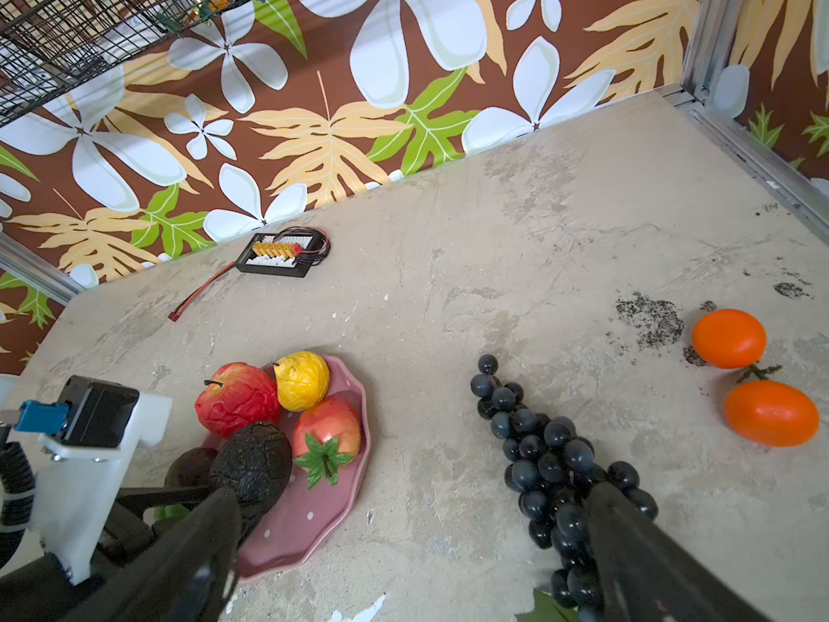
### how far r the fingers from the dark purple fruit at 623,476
Approximately 0.191 m

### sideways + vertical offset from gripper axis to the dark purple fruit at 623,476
Right by 0.135 m, down by 0.099 m

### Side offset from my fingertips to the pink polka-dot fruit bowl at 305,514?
Left by 0.093 m

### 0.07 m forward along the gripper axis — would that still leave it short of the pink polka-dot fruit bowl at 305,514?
Yes

